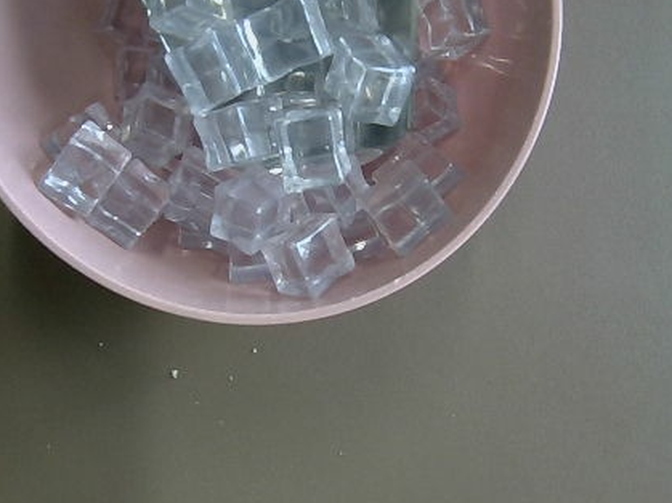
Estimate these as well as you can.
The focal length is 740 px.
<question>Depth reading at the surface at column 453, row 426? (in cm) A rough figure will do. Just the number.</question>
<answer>34</answer>
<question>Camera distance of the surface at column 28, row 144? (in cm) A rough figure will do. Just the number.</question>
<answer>26</answer>
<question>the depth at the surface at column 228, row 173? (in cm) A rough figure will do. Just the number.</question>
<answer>26</answer>
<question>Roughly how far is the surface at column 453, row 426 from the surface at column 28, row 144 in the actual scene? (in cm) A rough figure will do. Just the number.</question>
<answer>22</answer>
